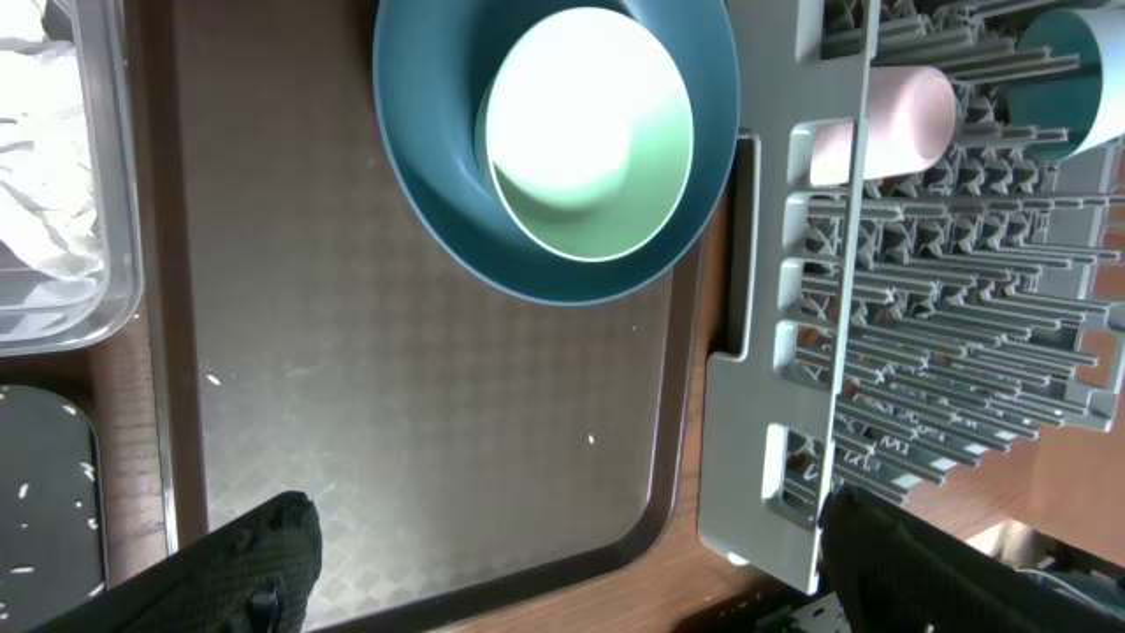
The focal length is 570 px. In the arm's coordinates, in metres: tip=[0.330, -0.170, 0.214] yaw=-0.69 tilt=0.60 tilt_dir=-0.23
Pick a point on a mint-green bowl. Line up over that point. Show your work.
Mint-green bowl: pixel (589, 130)
Spot straight below the gripper: (331, 305)
Offset right in the image ≈ 0.141 m
Offset up in the image ≈ 0.089 m
Image right, in the arm's axes = (cos(yaw), sin(yaw)) = (cos(-0.69), sin(-0.69)) = (0.771, -0.637)
Image up, in the arm's axes = (-sin(yaw), cos(yaw)) = (0.637, 0.771)
Move = offset right × image right + offset up × image up = 0.141 × (0.771, -0.637) + 0.089 × (0.637, 0.771) = (0.165, -0.021) m
New position = tip + move = (0.330, -0.170) + (0.165, -0.021) = (0.495, -0.191) m
Length of the move = √(0.165² + (-0.021)²) = 0.166 m
Lined up already (within 0.02 m)? 0.166 ≥ 0.02, so no
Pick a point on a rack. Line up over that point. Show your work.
Rack: pixel (747, 422)
Spot straight below the gripper: (331, 305)
Offset right in the image ≈ 0.255 m
Offset up in the image ≈ -0.098 m
Image right, in the arm's axes = (cos(yaw), sin(yaw)) = (cos(-0.69), sin(-0.69)) = (0.771, -0.637)
Image up, in the arm's axes = (-sin(yaw), cos(yaw)) = (0.637, 0.771)
Move = offset right × image right + offset up × image up = 0.255 × (0.771, -0.637) + (-0.098) × (0.637, 0.771) = (0.134, -0.238) m
New position = tip + move = (0.330, -0.170) + (0.134, -0.238) = (0.464, -0.408) m
Length of the move = √(0.134² + (-0.238)²) = 0.273 m
Lined up already (within 0.02 m)? 0.273 ≥ 0.02, so no
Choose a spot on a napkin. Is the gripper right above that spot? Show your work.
Napkin: pixel (43, 176)
Spot straight below the gripper: (331, 305)
Offset right in the image ≈ -0.095 m
Offset up in the image ≈ 0.059 m
Image right, in the arm's axes = (cos(yaw), sin(yaw)) = (cos(-0.69), sin(-0.69)) = (0.771, -0.637)
Image up, in the arm's axes = (-sin(yaw), cos(yaw)) = (0.637, 0.771)
Move = offset right × image right + offset up × image up = -0.095 × (0.771, -0.637) + 0.059 × (0.637, 0.771) = (-0.036, 0.106) m
New position = tip + move = (0.330, -0.170) + (-0.036, 0.106) = (0.294, -0.064) m
Length of the move = √((-0.036)² + 0.106²) = 0.112 m
Lined up (within 0.02 m)? 0.112 ≥ 0.02, so no
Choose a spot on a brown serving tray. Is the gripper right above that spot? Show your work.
Brown serving tray: pixel (405, 405)
Spot straight below the gripper: (331, 305)
Offset right in the image ≈ 0.034 m
Offset up in the image ≈ -0.058 m
Image right, in the arm's axes = (cos(yaw), sin(yaw)) = (cos(-0.69), sin(-0.69)) = (0.771, -0.637)
Image up, in the arm's axes = (-sin(yaw), cos(yaw)) = (0.637, 0.771)
Move = offset right × image right + offset up × image up = 0.034 × (0.771, -0.637) + (-0.058) × (0.637, 0.771) = (-0.011, -0.066) m
New position = tip + move = (0.330, -0.170) + (-0.011, -0.066) = (0.319, -0.236) m
Length of the move = √((-0.011)² + (-0.066)²) = 0.067 m
Lined up (within 0.02 m)? 0.067 ≥ 0.02, so no
